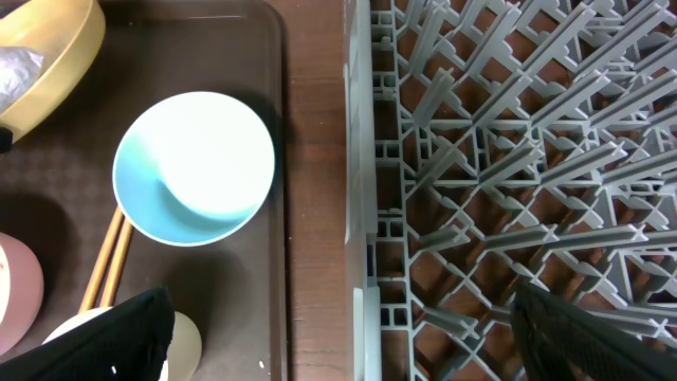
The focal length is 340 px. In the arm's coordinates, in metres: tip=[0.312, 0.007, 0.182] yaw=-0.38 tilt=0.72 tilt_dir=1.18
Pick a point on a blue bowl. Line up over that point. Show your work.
Blue bowl: at (188, 202)
Going straight down, the gripper lands at: (333, 299)
Gap right in the image ≈ -0.122 m
Gap up in the image ≈ 0.077 m
Image right, in the arm's axes = (cos(yaw), sin(yaw)) = (cos(-0.38), sin(-0.38)) = (0.929, -0.371)
Image up, in the arm's axes = (-sin(yaw), cos(yaw)) = (0.371, 0.929)
Move = gap right × image right + gap up × image up = -0.122 × (0.929, -0.371) + 0.077 × (0.371, 0.929) = (-0.085, 0.117) m
New position = tip + move = (0.312, 0.007) + (-0.085, 0.117) = (0.227, 0.124) m
Length of the move = √((-0.085)² + 0.117²) = 0.145 m
Lined up before moving (within 0.02 m)? 0.145 ≥ 0.02, so no
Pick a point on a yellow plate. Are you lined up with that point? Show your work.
Yellow plate: at (57, 26)
Going straight down, the gripper lands at: (333, 299)
Gap right in the image ≈ -0.250 m
Gap up in the image ≈ 0.230 m
Image right, in the arm's axes = (cos(yaw), sin(yaw)) = (cos(-0.38), sin(-0.38)) = (0.929, -0.371)
Image up, in the arm's axes = (-sin(yaw), cos(yaw)) = (0.371, 0.929)
Move = gap right × image right + gap up × image up = -0.250 × (0.929, -0.371) + 0.230 × (0.371, 0.929) = (-0.147, 0.306) m
New position = tip + move = (0.312, 0.007) + (-0.147, 0.306) = (0.165, 0.313) m
Length of the move = √((-0.147)² + 0.306²) = 0.339 m
Lined up (within 0.02 m)? 0.339 ≥ 0.02, so no
